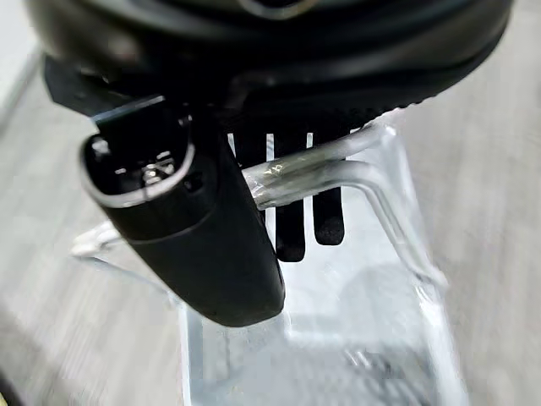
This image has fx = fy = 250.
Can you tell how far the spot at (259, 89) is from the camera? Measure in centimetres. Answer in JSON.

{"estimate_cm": 5.2}

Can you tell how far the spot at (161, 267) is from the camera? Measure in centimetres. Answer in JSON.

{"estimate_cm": 6.7}

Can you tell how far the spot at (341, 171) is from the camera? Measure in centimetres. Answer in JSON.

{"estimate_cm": 9.8}

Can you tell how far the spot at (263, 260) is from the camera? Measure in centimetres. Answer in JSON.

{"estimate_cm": 8.1}

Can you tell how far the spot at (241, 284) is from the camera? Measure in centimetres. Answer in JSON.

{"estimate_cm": 7.8}

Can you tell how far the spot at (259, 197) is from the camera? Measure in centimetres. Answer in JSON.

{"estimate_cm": 9.9}

